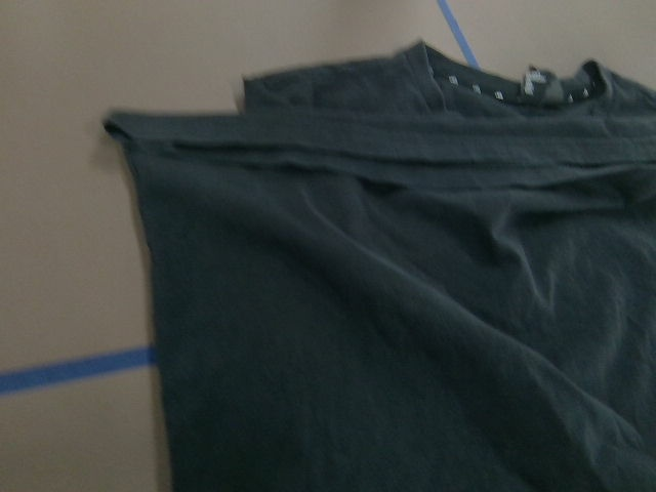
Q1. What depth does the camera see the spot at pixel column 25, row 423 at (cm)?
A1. 19.9 centimetres.

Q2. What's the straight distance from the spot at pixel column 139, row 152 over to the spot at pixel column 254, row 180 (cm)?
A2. 6.3 centimetres.

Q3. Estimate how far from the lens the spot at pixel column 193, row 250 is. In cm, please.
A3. 24.5 centimetres.

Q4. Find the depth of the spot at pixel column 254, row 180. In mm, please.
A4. 277 millimetres.

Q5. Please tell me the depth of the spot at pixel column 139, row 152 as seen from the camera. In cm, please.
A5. 25.4 centimetres.

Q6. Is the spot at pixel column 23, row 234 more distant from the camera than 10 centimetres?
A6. Yes.

